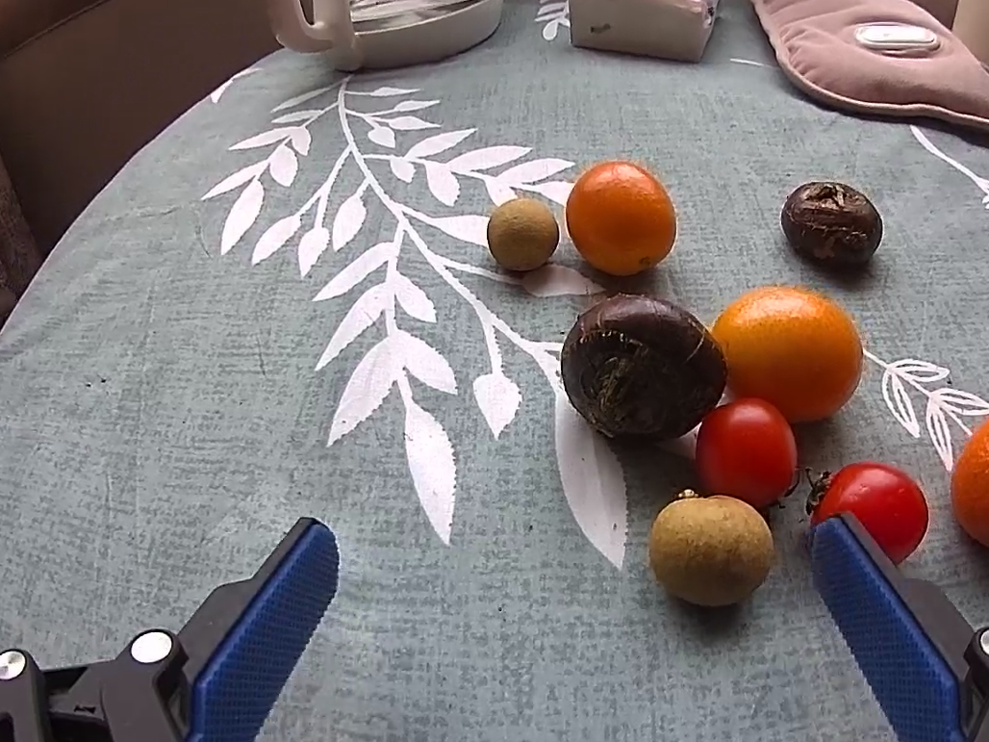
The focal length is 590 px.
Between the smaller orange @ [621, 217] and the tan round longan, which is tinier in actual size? the tan round longan
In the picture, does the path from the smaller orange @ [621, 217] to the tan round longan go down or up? down
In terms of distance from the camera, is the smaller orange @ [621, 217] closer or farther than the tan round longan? farther
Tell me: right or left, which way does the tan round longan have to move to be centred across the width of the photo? left
